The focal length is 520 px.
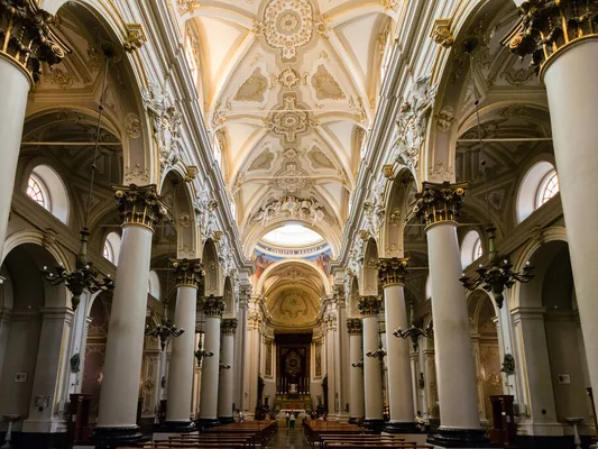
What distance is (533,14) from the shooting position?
6098 millimetres

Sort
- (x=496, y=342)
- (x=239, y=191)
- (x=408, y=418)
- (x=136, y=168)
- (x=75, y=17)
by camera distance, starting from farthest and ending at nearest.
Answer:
(x=239, y=191) → (x=496, y=342) → (x=408, y=418) → (x=136, y=168) → (x=75, y=17)

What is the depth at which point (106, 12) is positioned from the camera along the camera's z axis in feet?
29.7

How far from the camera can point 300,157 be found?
79.8 feet

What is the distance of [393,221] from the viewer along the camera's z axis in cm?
1542

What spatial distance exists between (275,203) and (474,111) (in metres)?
18.1

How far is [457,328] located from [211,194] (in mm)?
11090

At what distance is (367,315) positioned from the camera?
66.5 ft

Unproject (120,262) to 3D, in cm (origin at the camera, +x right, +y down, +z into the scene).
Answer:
(-367, 77, 1058)

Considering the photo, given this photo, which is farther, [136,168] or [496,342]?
[496,342]

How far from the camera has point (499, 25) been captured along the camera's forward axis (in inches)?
388

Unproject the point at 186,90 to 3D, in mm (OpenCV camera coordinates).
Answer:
(-2912, -3478, 13405)

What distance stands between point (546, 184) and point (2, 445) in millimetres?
17438

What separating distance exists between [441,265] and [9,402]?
13.0 m

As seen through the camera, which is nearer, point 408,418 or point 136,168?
point 136,168

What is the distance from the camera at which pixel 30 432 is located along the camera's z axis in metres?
14.6

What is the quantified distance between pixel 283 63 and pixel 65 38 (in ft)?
28.8

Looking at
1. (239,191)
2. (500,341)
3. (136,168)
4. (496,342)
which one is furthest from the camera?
(239,191)

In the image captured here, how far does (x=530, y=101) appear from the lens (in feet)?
38.1

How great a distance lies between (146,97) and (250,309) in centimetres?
2668

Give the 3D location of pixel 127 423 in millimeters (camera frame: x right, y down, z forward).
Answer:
(-3231, 3747, 9691)

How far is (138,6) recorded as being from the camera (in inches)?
405

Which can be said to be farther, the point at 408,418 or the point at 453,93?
the point at 408,418
